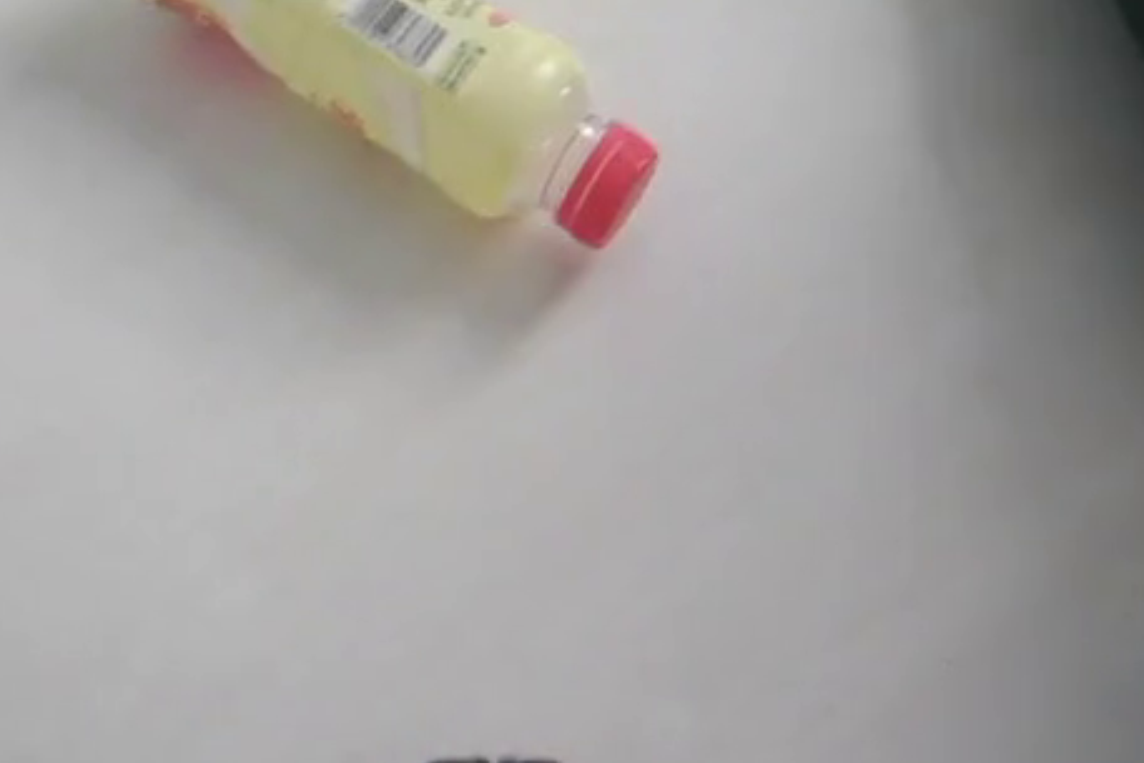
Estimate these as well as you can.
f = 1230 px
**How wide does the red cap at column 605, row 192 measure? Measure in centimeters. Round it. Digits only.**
2

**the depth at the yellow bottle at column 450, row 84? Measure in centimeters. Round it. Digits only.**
40

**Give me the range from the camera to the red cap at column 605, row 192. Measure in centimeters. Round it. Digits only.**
41

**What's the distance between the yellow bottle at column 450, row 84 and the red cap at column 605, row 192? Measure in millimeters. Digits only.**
61

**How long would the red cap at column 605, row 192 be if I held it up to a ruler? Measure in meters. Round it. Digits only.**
0.04

